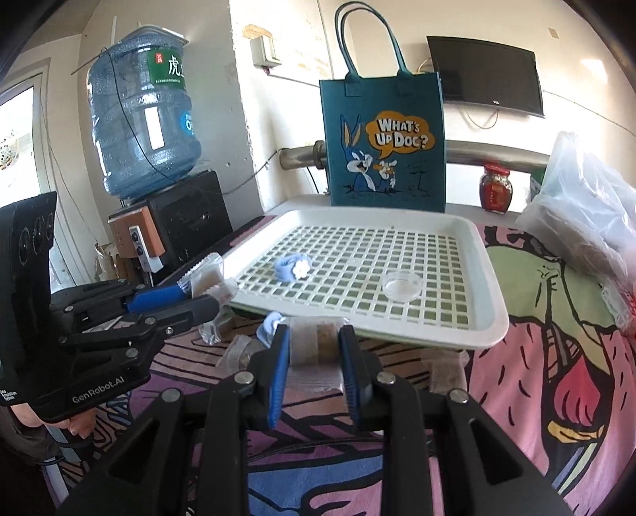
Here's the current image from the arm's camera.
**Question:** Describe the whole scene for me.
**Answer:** A white tray with a grid surface sits on a table covered by a colorful cartoon-print cloth, with small clear plastic packages in front of it and black gripper arms reaching in. Behind it are a teal bag with a cartoon rabbit, a red jar and a clear plastic bag, with a large blue water bottle on the left. A dark flat screen is mounted on the pale wall at the back.

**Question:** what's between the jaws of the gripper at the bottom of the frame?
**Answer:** small clear plastic-wrapped item

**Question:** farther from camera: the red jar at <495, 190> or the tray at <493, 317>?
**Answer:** The red jar

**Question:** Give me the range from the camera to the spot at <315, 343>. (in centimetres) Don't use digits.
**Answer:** Eleven centimetres

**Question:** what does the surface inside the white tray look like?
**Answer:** It has a grid of small square green-grey cells divided by white lines.

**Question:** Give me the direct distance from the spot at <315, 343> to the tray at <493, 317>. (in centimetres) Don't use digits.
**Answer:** Fourteen centimetres

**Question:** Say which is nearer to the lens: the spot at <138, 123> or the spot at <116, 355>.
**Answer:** The spot at <116, 355>

